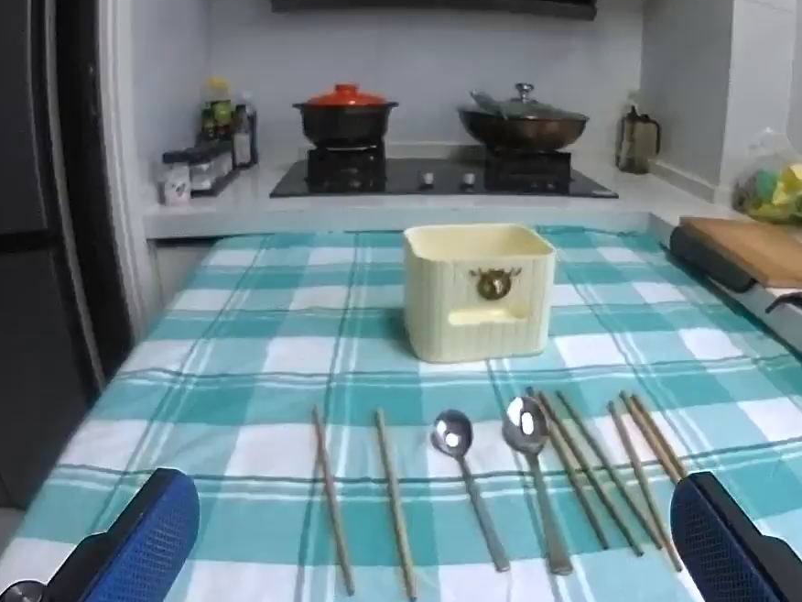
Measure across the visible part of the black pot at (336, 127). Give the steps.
Physical size ≈ 19.4 cm
Edges: (302, 126), (388, 125)
Size in pixels = sqrt((388 - 302)^2 + (126 - 125)^2) = 86 px
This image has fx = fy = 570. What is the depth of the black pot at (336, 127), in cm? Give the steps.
Distance = focal length * physical size / size in pixels = 570 * 19.4 / 86 = 128.6 cm
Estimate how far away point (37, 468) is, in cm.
115.0
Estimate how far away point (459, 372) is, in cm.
61.2
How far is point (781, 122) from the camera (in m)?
1.097
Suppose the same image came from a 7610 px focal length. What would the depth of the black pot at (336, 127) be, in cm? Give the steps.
Distance = focal length * physical size / size in pixels = 7610 * 19.4 / 86 = 1716.7 cm
